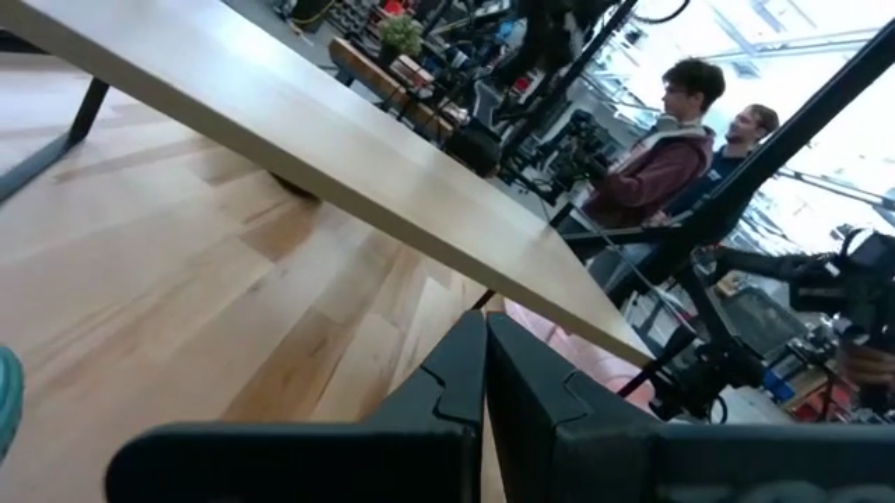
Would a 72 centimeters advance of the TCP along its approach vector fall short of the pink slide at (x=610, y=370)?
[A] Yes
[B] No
B
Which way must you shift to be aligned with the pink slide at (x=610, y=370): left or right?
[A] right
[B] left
A
